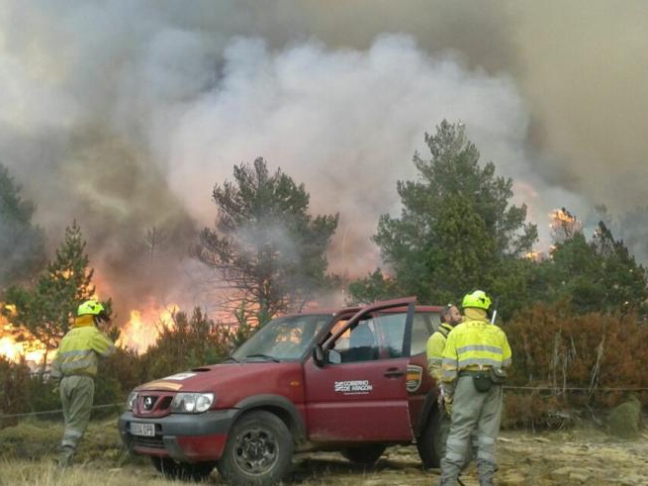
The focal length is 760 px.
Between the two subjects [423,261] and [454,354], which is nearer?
[454,354]

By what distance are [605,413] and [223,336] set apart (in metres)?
7.24

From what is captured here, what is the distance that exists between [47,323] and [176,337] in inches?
566

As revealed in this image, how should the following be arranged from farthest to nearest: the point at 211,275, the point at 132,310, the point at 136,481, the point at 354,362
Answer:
1. the point at 132,310
2. the point at 211,275
3. the point at 354,362
4. the point at 136,481

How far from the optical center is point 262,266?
35196 millimetres

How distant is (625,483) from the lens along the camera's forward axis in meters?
7.41

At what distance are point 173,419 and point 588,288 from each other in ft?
84.1

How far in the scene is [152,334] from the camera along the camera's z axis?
42.5m

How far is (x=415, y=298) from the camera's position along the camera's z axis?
8.46m

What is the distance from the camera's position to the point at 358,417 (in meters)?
7.53

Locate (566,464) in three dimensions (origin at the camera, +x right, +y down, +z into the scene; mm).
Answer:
(2724, 2502, 8792)

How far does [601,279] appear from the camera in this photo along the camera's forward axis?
30.1 meters

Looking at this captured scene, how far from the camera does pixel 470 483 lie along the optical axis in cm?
758

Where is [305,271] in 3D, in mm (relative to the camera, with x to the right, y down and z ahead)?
(-872, 1315, 34670)

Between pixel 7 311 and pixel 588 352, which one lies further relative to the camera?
pixel 7 311

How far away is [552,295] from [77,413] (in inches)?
993

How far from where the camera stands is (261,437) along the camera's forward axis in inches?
278

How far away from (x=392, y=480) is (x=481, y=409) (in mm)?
1533

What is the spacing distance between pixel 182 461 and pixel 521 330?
8.57 meters

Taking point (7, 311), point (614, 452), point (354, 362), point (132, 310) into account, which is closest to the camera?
point (354, 362)

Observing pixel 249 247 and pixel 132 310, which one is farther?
pixel 132 310

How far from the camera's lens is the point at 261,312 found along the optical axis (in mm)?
16226

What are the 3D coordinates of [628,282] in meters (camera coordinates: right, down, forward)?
(11.56, 1.51, 29.86)
